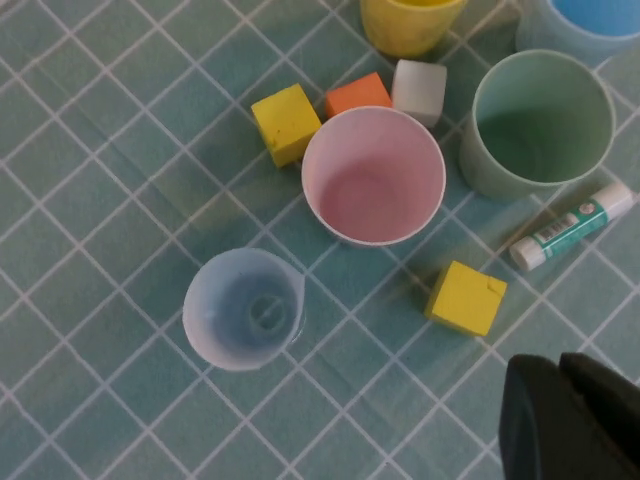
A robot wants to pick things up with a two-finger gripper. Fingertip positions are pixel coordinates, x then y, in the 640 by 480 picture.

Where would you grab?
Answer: [[398, 326], [522, 287]]

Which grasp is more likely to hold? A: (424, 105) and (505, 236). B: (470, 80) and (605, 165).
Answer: B

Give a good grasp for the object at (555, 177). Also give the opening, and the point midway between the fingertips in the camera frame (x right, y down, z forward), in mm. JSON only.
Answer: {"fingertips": [[471, 79], [596, 182]], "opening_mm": 90, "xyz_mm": [118, -66, 343]}

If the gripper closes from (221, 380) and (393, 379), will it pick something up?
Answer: No

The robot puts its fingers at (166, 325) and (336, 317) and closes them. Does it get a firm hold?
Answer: Yes

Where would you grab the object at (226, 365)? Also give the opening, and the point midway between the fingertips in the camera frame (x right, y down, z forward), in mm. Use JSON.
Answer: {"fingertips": [[208, 384], [288, 240]], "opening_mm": 79, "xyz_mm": [-35, 31, 296]}

